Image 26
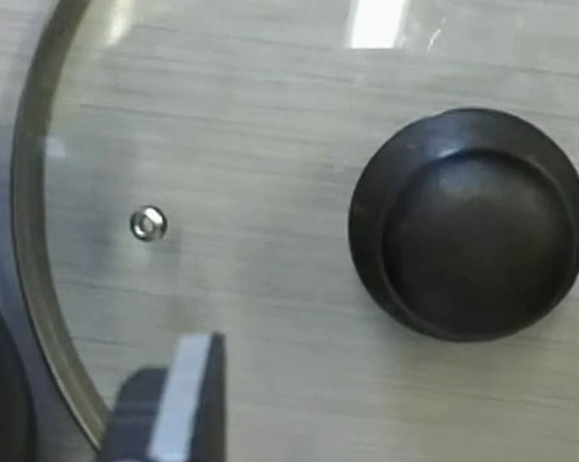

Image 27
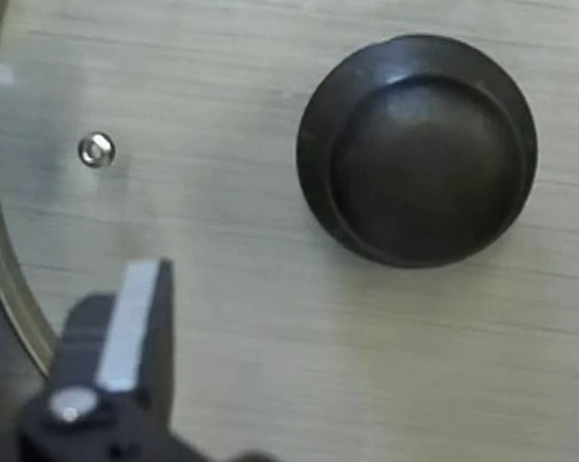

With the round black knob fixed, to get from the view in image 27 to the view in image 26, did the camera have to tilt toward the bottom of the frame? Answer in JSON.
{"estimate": "no"}
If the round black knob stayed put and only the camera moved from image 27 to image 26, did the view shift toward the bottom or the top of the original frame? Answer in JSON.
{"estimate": "the top"}
